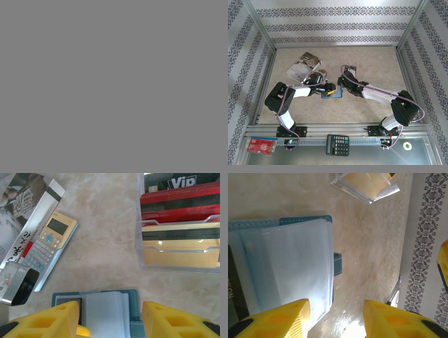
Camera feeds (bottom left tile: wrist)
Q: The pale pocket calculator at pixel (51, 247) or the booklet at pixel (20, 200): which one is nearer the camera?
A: pale pocket calculator
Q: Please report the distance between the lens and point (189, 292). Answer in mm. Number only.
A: 172
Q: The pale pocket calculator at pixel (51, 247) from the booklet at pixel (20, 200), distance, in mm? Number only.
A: 162
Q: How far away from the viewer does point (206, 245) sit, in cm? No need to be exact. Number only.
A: 15
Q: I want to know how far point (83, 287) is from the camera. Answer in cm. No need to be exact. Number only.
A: 24
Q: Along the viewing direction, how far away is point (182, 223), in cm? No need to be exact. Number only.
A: 15
